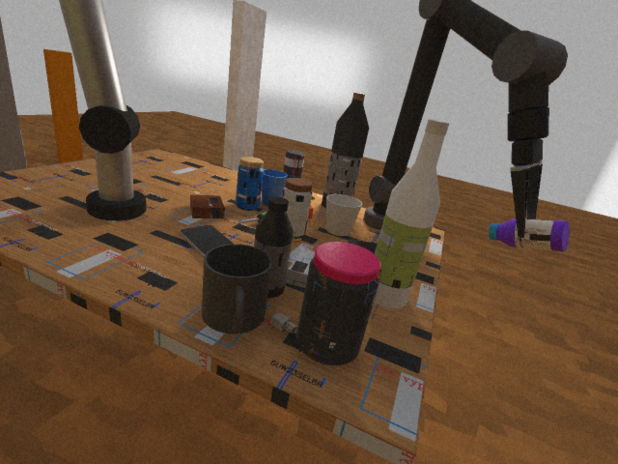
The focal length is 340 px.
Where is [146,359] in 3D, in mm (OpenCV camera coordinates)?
(-553, 432, 1171)

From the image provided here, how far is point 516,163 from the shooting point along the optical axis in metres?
0.537

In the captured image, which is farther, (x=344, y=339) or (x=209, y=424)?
(x=209, y=424)

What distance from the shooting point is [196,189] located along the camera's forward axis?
94.4cm

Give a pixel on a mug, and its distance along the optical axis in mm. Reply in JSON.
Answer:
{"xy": [230, 286], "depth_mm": 433}

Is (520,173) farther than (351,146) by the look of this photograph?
No

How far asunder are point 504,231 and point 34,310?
5.113 ft

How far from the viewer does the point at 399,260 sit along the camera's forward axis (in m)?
0.545

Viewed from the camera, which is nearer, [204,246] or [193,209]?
[204,246]

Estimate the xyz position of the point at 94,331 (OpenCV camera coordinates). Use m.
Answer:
(-0.777, 0.358, 1.246)

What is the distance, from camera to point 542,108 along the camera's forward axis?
0.514 meters

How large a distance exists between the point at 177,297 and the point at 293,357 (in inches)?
7.91

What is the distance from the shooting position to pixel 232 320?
1.493 ft

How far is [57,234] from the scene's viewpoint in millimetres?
621

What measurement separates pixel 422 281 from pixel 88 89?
715 mm

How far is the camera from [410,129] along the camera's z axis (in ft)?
2.628

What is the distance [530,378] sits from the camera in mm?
1392

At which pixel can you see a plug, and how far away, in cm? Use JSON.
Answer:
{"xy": [283, 323], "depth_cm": 48.0}

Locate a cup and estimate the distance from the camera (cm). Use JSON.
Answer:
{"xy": [341, 214], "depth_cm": 78.7}

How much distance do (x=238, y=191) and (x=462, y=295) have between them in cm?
153.6
